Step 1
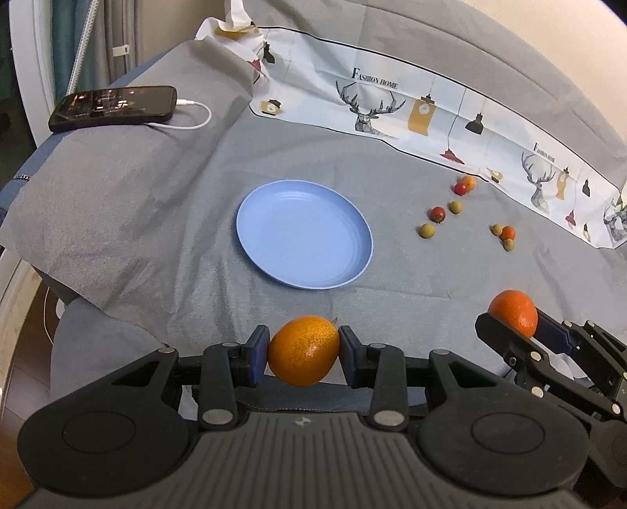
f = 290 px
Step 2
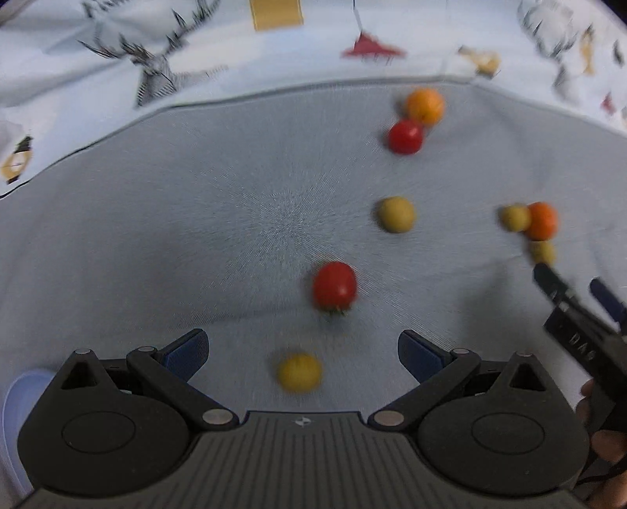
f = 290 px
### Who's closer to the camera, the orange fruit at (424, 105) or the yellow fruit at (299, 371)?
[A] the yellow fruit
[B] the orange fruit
A

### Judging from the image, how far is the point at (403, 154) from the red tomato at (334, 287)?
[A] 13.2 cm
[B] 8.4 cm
A

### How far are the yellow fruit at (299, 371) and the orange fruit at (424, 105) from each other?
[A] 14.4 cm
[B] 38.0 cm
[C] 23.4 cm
C

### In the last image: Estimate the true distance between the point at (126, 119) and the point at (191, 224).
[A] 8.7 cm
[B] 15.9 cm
B

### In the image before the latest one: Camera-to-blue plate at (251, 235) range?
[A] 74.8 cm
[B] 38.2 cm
B

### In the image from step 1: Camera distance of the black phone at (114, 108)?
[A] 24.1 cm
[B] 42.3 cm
A

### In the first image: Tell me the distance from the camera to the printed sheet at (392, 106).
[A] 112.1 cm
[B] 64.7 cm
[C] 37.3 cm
B

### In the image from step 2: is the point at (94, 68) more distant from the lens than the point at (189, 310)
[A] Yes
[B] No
A

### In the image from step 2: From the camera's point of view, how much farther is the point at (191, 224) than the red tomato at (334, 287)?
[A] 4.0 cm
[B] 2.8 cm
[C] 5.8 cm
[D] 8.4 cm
B

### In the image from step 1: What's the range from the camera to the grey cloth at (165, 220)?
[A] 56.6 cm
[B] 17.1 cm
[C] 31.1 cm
C

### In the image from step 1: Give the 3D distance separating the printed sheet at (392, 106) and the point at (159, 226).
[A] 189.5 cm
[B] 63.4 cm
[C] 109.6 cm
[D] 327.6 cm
B

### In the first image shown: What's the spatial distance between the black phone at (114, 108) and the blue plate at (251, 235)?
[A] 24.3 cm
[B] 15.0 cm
A

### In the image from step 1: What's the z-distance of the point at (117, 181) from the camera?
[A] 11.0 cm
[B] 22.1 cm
B

